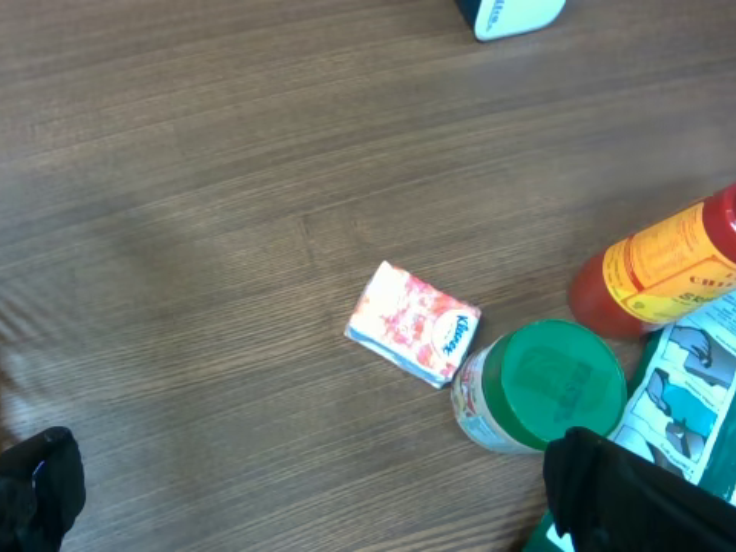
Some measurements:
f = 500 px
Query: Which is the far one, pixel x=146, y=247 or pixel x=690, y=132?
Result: Pixel x=690, y=132
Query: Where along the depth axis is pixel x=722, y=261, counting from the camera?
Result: 10.2 inches
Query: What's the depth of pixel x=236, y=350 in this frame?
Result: 12.7 inches
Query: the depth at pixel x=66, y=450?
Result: 3.4 inches
